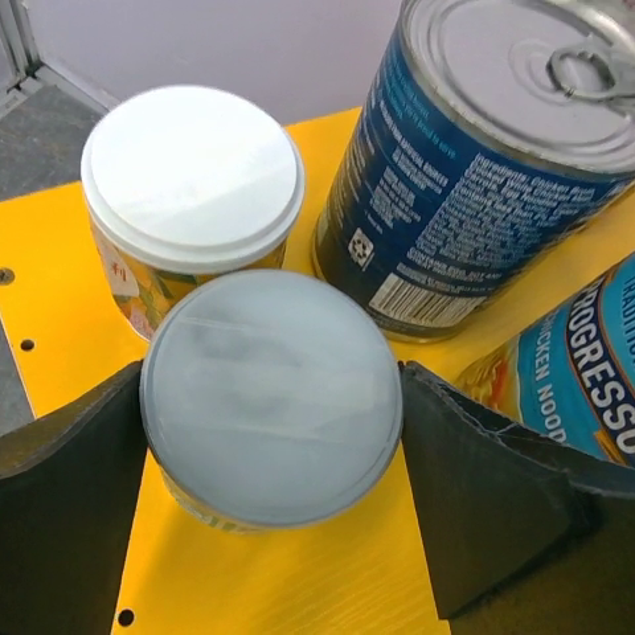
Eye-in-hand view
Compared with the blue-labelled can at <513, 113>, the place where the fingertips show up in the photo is lower.
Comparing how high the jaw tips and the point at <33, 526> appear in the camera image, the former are higher.
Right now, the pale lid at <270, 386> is 2.1 cm from the gripper tips.
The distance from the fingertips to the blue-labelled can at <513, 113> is 9.5 cm.
